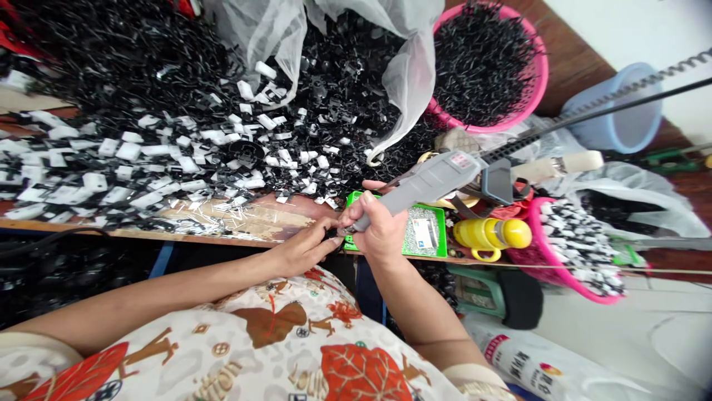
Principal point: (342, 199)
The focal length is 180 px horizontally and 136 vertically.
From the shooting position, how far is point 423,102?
1.050 feet

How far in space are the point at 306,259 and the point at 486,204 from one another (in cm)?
45.3

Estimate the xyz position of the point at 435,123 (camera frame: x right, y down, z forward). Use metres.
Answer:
(0.221, -0.239, 0.416)

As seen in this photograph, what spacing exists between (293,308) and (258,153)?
0.962 feet

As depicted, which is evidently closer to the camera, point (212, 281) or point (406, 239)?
point (212, 281)

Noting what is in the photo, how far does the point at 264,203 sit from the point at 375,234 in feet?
0.74

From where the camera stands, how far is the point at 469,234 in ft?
1.39

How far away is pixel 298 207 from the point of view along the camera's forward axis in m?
0.34

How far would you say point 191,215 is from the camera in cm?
27.7

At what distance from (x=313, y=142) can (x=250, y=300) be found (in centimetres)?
34.6

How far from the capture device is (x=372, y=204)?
18.9 centimetres

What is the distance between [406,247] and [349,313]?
236 mm

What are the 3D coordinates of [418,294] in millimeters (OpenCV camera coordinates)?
(99, 166, 230)

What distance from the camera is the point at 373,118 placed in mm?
398

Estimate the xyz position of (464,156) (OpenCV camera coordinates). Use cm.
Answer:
(10.5, -4.9, 15.1)

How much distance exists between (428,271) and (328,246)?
2.761ft

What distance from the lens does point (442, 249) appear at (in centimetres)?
40.5

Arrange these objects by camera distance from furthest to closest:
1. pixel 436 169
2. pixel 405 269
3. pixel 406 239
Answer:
pixel 406 239 → pixel 405 269 → pixel 436 169

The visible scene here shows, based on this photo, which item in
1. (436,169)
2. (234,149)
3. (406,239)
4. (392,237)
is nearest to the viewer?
(436,169)

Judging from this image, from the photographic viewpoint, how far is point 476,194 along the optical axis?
1.222ft

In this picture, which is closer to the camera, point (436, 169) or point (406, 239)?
point (436, 169)

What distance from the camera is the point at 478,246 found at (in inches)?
16.50
